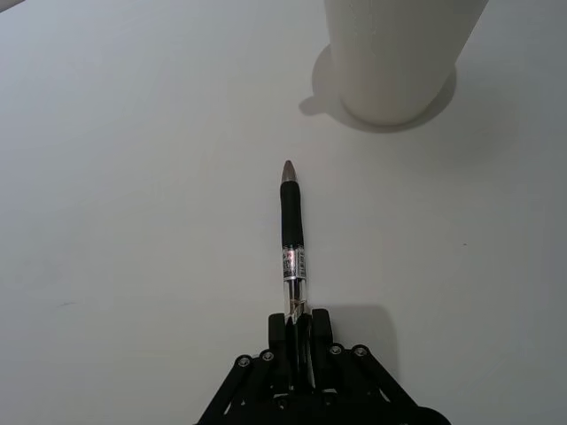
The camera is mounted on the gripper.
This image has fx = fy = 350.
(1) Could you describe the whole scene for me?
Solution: A black gripper reaches in from the bottom edge over a plain, pale surface. A pen with a dark grip and a clear and silver barrel lies between its jaws, pointing away from it. Near the top right stands a smooth white object that looks like a cup, only partly in view.
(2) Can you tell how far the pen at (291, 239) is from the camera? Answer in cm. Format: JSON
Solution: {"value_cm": 18.8}
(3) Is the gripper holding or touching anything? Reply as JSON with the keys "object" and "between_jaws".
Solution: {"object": "pen", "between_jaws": true}
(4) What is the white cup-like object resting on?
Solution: A plain white surface
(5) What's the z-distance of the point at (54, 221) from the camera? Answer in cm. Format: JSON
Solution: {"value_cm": 21.2}
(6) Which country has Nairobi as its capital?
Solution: Kenya
